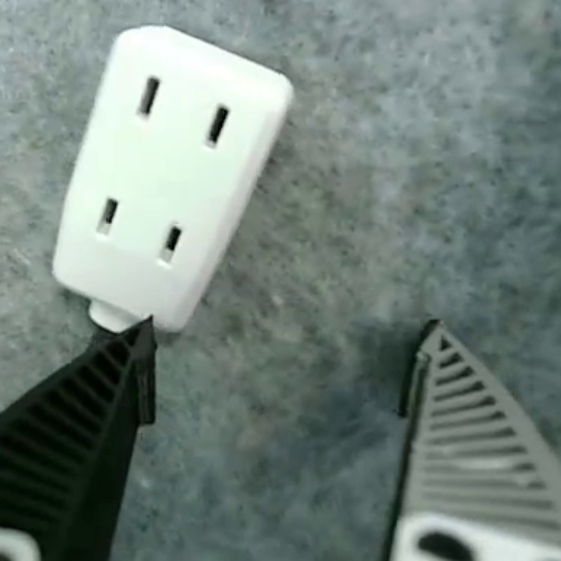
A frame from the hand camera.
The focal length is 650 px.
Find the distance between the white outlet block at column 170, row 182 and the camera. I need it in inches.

About 4.4 inches.

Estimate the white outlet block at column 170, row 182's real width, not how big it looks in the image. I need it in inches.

About 1.2 inches.

